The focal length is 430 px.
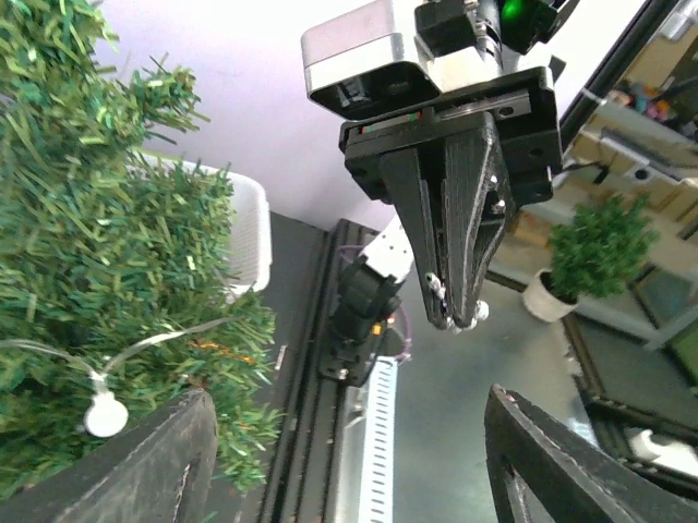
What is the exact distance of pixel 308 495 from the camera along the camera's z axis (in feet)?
1.57

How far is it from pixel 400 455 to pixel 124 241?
0.48m

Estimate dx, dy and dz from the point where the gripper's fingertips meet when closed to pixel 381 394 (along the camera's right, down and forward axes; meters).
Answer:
(0.044, 0.154, 0.518)

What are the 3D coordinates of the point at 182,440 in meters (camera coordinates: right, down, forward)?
(-0.031, 0.033, 0.079)

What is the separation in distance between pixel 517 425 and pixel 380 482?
50.0cm

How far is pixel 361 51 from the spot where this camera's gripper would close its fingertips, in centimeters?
11.1

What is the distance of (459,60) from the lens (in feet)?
0.66

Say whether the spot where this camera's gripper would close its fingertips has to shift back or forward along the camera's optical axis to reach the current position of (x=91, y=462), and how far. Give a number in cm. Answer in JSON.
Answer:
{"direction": "back", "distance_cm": 3.5}

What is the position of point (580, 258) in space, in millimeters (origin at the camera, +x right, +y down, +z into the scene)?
(420, -10, 778)

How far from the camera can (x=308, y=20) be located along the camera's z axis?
0.70 metres

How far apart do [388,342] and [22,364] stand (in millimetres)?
550

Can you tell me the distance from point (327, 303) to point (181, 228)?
1.696 ft

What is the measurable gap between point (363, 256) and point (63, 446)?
388 mm

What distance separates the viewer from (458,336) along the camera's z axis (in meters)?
0.77

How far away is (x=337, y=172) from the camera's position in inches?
33.89

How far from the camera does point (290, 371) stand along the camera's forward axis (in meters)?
0.59

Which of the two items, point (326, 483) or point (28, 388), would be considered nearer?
point (28, 388)

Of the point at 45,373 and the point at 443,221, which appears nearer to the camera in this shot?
the point at 443,221

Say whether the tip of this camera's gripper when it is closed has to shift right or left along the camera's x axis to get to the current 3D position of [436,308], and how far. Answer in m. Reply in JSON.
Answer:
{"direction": "right", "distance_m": 0.036}

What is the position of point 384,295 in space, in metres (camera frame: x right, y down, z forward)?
(0.045, 0.041, 0.568)

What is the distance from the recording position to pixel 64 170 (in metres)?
0.17

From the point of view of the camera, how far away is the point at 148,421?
7.5 cm

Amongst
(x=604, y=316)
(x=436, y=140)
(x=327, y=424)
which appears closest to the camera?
(x=436, y=140)

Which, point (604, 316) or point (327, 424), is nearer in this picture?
point (327, 424)

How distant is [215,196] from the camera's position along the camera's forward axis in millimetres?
210

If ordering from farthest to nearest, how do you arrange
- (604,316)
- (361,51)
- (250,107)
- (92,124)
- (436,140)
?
(604,316) > (250,107) > (436,140) > (92,124) > (361,51)

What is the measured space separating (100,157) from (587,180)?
85.0 cm
